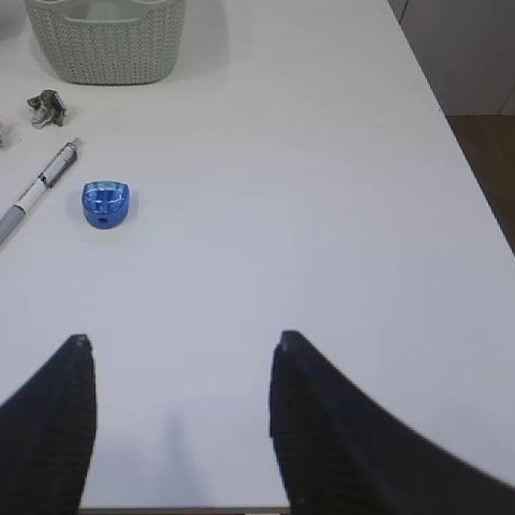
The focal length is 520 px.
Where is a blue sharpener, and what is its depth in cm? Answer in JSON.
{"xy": [105, 197], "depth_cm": 42.7}
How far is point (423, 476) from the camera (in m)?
0.067
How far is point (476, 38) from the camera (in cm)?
136.4
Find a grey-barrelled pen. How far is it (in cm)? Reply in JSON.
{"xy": [65, 158], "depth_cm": 46.2}
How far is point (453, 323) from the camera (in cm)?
37.2
